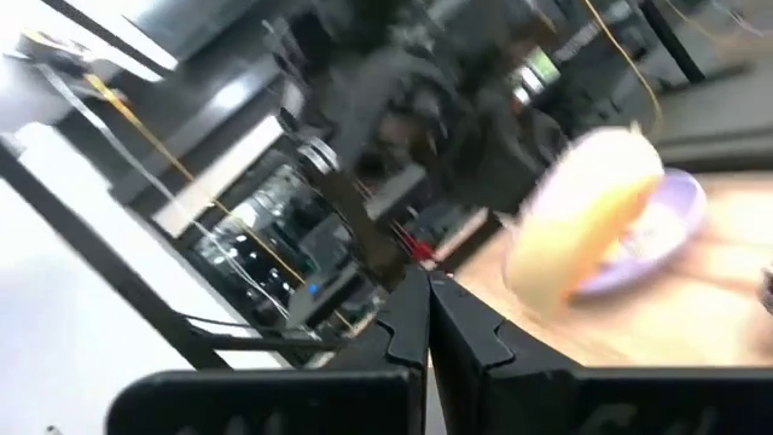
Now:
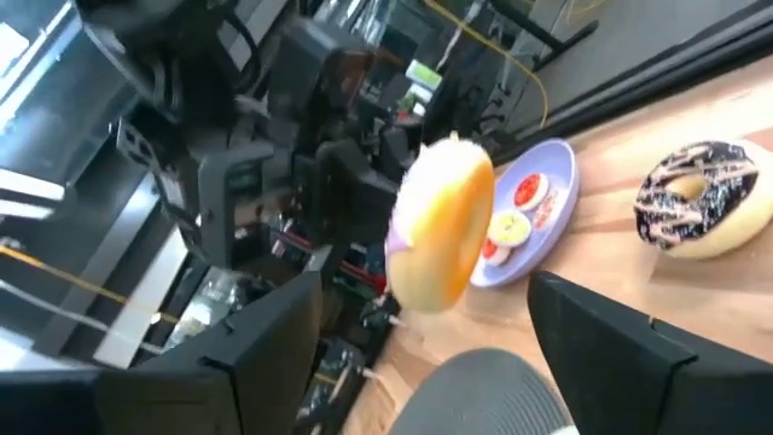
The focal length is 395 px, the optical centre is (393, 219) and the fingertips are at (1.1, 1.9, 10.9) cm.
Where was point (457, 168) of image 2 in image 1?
[639, 165]
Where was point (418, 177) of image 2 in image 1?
[583, 159]
